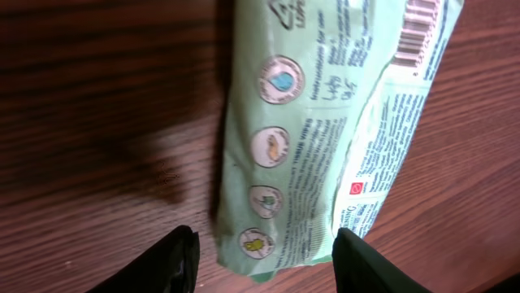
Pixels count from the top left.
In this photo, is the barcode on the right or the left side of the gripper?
right
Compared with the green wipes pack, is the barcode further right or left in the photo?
right
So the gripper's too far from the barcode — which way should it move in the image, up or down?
up
